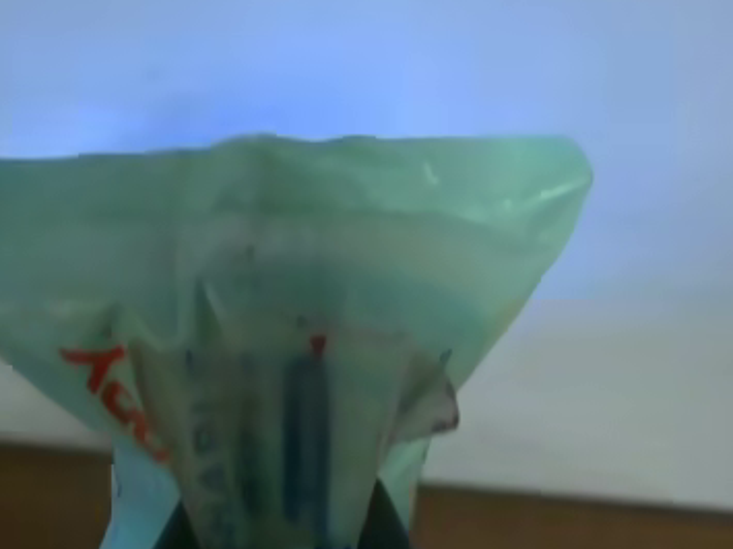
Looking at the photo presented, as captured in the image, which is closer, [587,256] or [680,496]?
[587,256]

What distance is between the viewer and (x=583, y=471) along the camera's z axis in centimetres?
27.8

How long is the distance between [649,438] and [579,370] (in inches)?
1.79

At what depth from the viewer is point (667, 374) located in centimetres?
23.7

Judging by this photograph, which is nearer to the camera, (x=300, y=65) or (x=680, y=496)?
(x=300, y=65)

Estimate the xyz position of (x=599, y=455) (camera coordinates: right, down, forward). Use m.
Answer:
(0.088, 0.069, 0.271)

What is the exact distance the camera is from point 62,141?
19.9 centimetres

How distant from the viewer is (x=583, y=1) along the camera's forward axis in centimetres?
16.0

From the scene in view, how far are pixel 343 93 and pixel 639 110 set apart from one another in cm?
7.4

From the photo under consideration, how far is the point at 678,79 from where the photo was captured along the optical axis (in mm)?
171

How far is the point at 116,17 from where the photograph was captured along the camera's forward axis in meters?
0.169

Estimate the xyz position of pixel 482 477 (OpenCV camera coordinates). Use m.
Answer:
(0.048, 0.086, 0.294)

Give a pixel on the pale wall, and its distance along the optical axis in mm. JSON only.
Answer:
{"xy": [690, 149], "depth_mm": 184}

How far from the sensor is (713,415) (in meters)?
0.247

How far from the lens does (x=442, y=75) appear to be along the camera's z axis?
0.175m

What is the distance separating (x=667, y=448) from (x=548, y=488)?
0.049 metres

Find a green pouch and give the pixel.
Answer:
(234, 358)

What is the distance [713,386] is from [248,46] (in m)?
0.184
